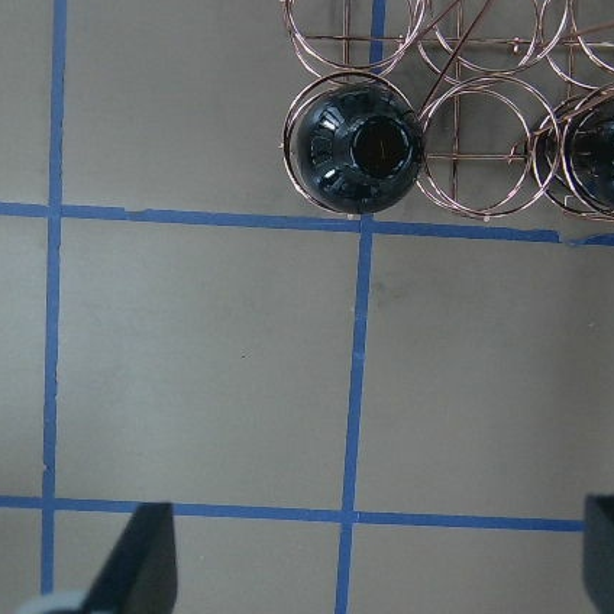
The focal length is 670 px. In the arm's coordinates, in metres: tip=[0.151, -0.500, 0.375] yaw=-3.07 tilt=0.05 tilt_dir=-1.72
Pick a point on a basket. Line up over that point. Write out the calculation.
Basket: pixel (482, 107)
Going straight down, the gripper lands at: (336, 320)
Error right in the image ≈ 0.114 m
Error up in the image ≈ 0.163 m
Image right, in the arm's axes = (cos(yaw), sin(yaw)) = (cos(-3.07), sin(-3.07)) = (-0.997, -0.072)
Image up, in the arm's axes = (-sin(yaw), cos(yaw)) = (0.072, -0.997)
Move = error right × image right + error up × image up = 0.114 × (-0.997, -0.072) + 0.163 × (0.072, -0.997) = (-0.102, -0.171) m
Goal = tip + move = (0.151, -0.500) + (-0.102, -0.171) = (0.049, -0.671) m
Distance to move = √((-0.102)² + (-0.171)²) = 0.199 m
Lined up already (within 0.02 m)? 0.199 ≥ 0.02, so no
